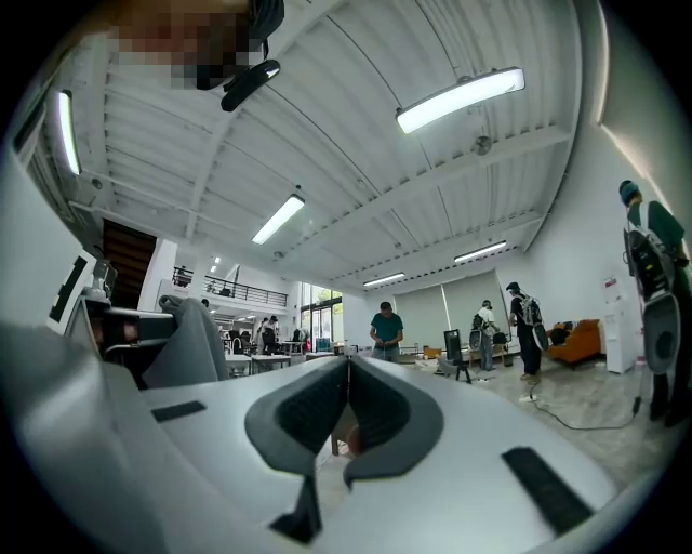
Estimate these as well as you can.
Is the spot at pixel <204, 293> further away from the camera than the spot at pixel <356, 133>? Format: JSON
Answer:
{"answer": true}
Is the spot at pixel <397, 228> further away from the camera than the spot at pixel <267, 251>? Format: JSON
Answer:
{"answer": false}
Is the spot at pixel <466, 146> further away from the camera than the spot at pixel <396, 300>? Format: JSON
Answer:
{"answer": false}
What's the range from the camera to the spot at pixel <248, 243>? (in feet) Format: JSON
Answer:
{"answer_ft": 9.7}
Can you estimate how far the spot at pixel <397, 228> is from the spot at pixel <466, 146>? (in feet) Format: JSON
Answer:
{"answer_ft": 5.6}
